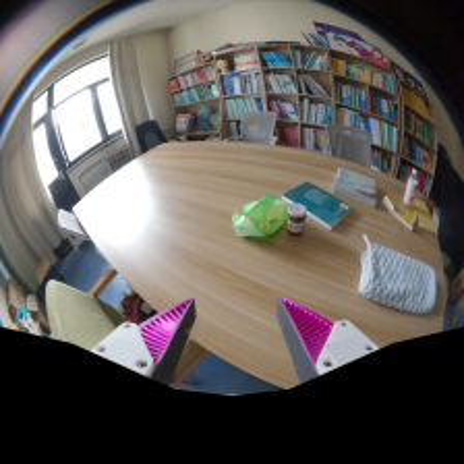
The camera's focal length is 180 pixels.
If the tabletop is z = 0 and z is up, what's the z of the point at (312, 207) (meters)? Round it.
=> Its height is 0.02m.
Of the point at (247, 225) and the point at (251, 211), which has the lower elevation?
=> It's the point at (247, 225).
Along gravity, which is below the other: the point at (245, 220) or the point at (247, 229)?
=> It's the point at (247, 229).
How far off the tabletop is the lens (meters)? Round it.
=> It's 0.42m up.
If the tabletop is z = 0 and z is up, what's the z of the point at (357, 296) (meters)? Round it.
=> It's 0.00m up.
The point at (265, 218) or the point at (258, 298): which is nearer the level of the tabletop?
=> The point at (258, 298) is lower.
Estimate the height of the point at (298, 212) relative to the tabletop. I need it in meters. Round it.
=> It's 0.09m up.
